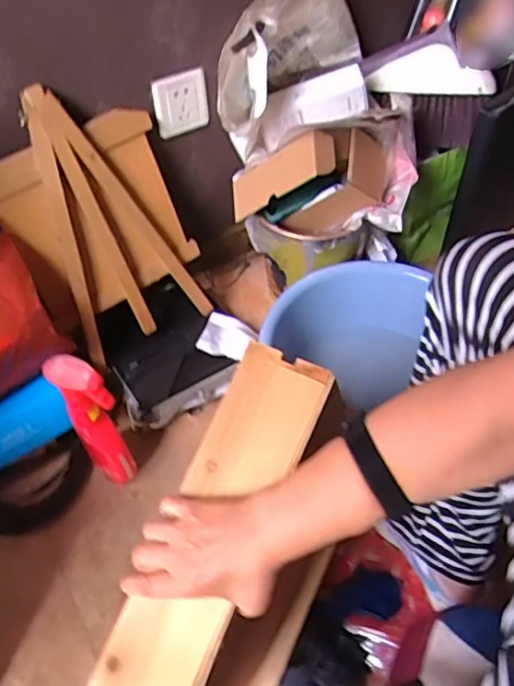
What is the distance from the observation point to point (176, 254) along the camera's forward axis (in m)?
1.031

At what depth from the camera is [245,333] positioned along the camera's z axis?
105.7cm

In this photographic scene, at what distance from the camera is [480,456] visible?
1.237ft

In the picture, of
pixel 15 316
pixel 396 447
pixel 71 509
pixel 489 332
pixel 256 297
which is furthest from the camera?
pixel 256 297

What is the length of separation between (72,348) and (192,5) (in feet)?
1.689

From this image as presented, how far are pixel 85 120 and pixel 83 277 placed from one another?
0.759ft

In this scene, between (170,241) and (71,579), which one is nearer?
(71,579)

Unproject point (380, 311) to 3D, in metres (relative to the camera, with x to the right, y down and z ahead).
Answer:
(0.214, -0.054, 1.014)

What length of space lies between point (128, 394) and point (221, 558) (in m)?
0.554

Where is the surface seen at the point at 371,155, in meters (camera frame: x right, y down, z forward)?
(0.178, -0.290, 0.928)

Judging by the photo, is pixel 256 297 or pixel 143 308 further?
pixel 256 297

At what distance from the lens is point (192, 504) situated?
49.7cm

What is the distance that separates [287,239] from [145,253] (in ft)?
0.777

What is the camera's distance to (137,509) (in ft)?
2.924

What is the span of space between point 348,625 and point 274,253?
59.9 centimetres

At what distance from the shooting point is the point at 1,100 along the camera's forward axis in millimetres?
797

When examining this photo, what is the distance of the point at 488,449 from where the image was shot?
0.372 metres

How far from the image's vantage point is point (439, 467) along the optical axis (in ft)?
1.274

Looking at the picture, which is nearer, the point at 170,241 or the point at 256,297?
the point at 170,241

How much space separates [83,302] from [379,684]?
2.284ft

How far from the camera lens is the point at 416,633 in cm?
52.9

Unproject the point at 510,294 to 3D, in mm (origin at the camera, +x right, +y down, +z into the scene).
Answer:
(222, -42, 514)

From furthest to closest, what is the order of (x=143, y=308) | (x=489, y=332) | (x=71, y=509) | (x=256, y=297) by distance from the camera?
(x=256, y=297)
(x=143, y=308)
(x=71, y=509)
(x=489, y=332)
